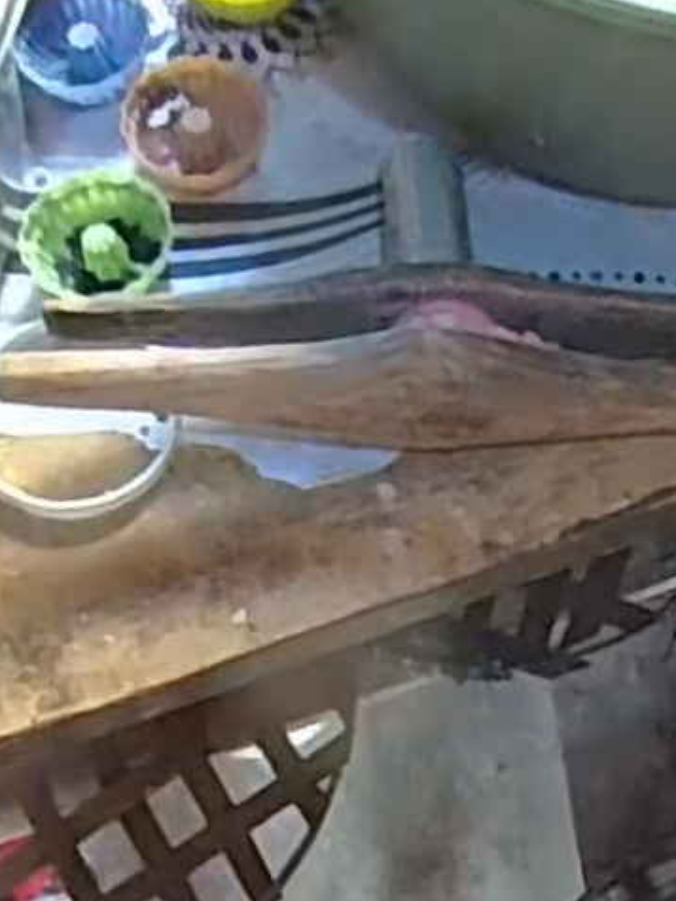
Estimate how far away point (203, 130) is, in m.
0.580
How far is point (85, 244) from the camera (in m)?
0.562
